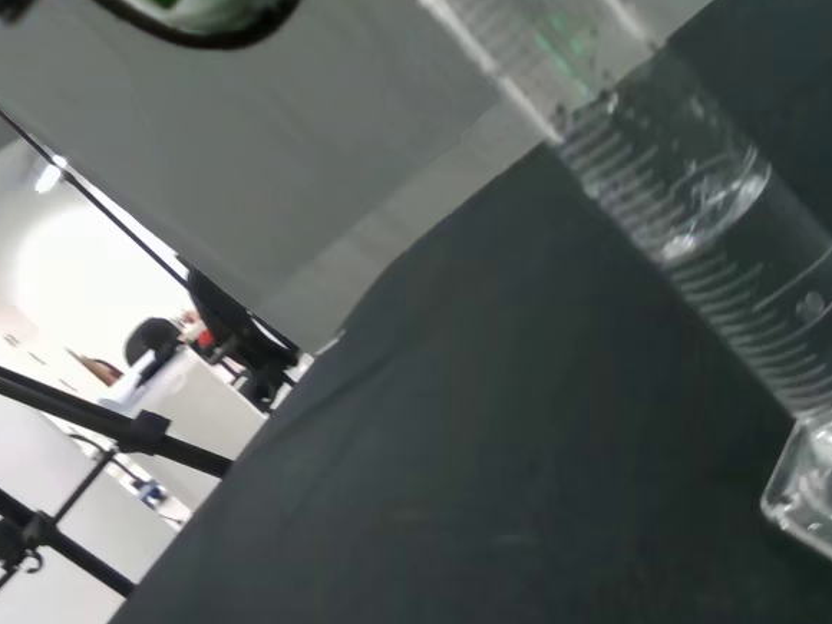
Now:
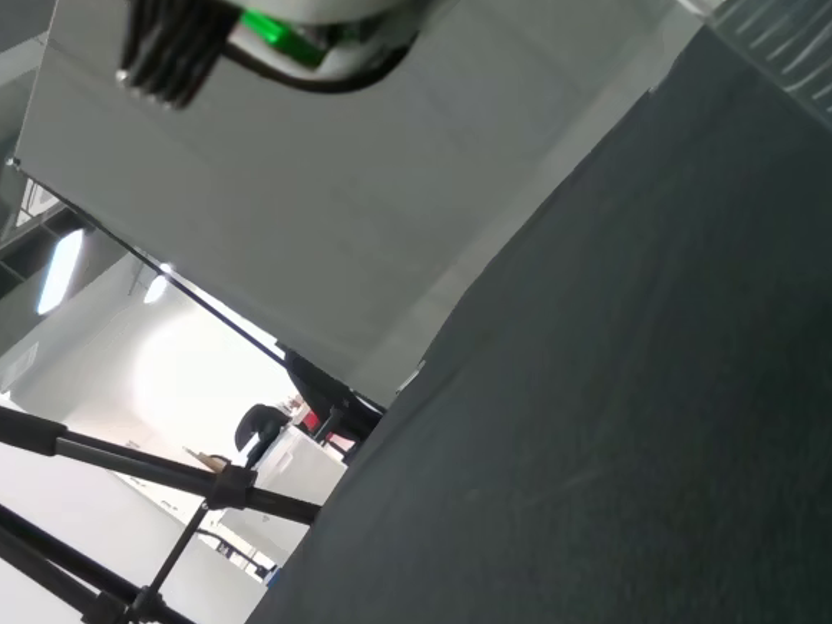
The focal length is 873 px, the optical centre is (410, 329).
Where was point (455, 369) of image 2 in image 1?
[382, 358]
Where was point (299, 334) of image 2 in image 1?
[206, 256]
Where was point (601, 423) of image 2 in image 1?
[535, 490]
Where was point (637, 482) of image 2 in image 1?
[566, 565]
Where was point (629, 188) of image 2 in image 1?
[566, 226]
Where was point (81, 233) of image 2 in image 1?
out of view
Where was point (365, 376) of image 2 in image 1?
[268, 307]
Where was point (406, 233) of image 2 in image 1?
[328, 173]
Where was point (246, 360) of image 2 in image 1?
[140, 266]
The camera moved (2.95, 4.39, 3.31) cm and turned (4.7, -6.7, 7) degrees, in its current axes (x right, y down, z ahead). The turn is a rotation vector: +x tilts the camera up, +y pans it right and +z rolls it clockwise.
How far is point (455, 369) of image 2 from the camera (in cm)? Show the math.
In image 1: (382, 358)
Lens distortion: small
Corrected for the turn = (382, 358) rotated by (-4.7, 6.7, -7) degrees = (492, 427)
Shift in y = 427 - 369 = 58 px
Pixels from centre = 427 - 329 = 98 px
Depth = (focal length * move down - pixels from centre * move ahead) / shift = (873 * 4.39 - 98 * 3.31) / 58 = (3832.47 - 324.38) / 58 = 3508.09 / 58 = 60.5 cm
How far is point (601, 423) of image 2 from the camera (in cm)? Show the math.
In image 1: (535, 490)
Lens distortion: small
Corrected for the turn = (535, 490) rotated by (-4.7, 6.7, -7) degrees = (669, 547)
Shift in y = 547 - 423 = 124 px
Pixels from centre = 547 - 329 = 218 px
Depth = (focal length * move down - pixels from centre * move ahead) / shift = (873 * 4.39 - 218 * 3.31) / 124 = (3832.47 - 721.58) / 124 = 3110.89 / 124 = 25.1 cm
